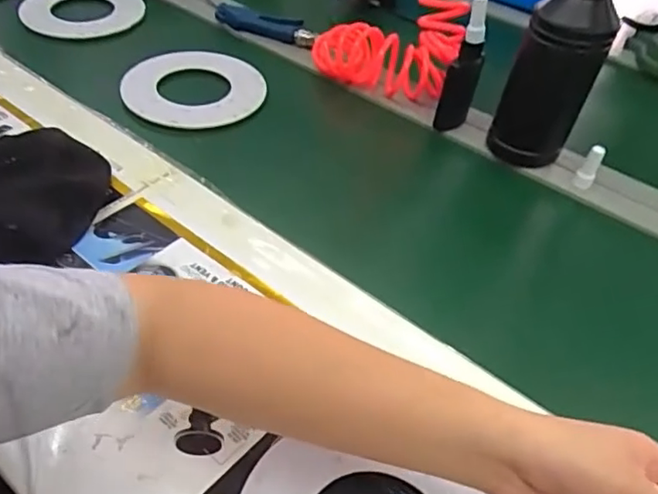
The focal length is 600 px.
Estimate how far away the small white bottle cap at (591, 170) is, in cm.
69.0
